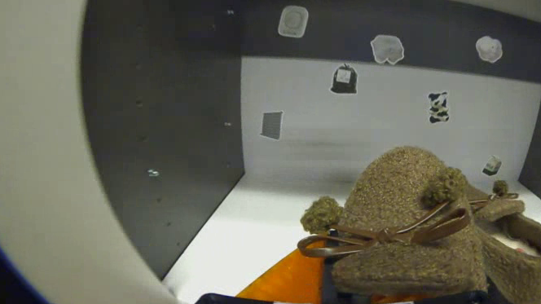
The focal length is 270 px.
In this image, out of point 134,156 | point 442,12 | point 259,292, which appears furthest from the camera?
point 442,12

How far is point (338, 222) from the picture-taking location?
0.437 feet

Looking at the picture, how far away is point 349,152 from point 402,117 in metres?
0.093

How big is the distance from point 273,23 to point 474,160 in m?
0.381

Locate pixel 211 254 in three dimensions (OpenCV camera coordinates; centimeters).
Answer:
(-6.6, 11.8, 24.5)

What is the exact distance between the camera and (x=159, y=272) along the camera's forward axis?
7.50 inches

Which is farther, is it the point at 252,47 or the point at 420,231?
the point at 252,47

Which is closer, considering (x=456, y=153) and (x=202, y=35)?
(x=202, y=35)

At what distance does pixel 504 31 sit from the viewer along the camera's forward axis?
0.218 m

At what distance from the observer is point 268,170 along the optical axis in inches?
15.87

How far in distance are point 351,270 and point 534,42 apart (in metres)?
0.442

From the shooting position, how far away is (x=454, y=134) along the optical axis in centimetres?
30.5

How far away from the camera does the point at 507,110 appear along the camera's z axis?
0.869 feet

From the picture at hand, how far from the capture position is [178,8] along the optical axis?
0.177 meters

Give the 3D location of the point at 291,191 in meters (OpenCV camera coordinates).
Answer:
(0.027, 0.063, 0.364)

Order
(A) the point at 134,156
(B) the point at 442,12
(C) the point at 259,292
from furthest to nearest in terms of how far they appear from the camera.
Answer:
(B) the point at 442,12 > (A) the point at 134,156 > (C) the point at 259,292

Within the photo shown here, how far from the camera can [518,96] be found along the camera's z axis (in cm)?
25.0

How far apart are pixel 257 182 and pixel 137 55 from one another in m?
0.276

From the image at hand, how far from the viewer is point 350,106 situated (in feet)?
1.076

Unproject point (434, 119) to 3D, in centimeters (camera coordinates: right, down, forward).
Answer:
(22.4, -4.6, 30.4)

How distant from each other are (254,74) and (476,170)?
38.1 cm

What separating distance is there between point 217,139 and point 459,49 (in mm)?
345

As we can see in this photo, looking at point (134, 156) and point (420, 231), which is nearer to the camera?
point (420, 231)
